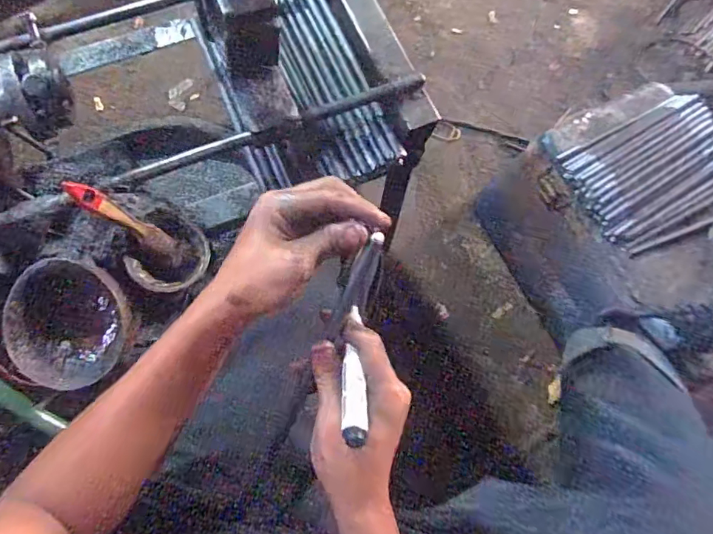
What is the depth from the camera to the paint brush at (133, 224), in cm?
48.9
